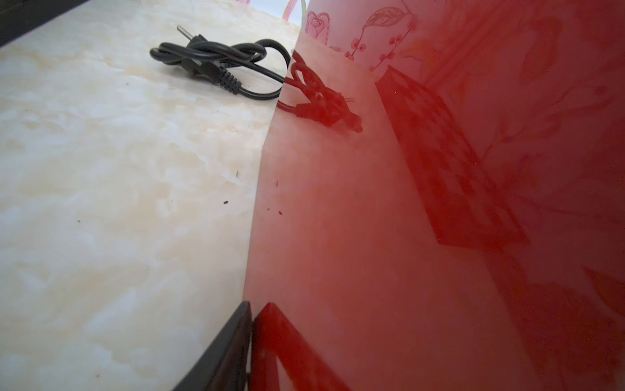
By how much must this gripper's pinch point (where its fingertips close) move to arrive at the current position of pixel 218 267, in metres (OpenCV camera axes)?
(-0.061, -0.002, 0.051)

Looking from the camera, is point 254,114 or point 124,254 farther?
point 254,114

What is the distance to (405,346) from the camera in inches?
5.15

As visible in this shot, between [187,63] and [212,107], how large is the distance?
1.89 inches

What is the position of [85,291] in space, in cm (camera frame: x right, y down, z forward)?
(-12.3, 5.2, 12.0)

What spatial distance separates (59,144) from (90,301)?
11.3 centimetres

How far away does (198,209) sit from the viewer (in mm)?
163

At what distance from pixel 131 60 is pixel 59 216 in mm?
165

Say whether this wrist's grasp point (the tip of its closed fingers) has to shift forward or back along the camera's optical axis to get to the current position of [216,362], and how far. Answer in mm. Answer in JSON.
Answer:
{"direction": "back", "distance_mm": 32}

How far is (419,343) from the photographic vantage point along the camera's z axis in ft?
0.334

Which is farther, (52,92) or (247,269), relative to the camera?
(52,92)

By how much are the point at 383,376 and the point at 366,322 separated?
29mm

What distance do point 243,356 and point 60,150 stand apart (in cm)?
18.9

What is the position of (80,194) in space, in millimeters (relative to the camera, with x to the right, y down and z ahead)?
(-151, 3, 144)

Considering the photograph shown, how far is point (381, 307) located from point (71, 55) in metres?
0.320

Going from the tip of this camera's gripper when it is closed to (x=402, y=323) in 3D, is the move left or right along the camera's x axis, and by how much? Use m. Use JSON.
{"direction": "right", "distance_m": 0.046}

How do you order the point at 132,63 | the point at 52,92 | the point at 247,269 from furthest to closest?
the point at 132,63 > the point at 52,92 > the point at 247,269

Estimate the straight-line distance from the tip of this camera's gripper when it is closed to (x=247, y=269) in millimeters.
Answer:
70

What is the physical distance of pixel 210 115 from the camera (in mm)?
216

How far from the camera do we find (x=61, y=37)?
207 millimetres

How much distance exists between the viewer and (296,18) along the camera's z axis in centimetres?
40.9

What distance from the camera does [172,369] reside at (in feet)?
0.376

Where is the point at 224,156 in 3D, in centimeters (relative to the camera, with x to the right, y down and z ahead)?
(-7.6, -2.8, 19.5)

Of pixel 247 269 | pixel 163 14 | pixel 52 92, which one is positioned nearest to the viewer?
pixel 247 269

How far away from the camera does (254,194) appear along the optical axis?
185 millimetres

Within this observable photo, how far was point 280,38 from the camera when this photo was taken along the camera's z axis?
1.133ft

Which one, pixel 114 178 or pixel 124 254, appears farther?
pixel 114 178
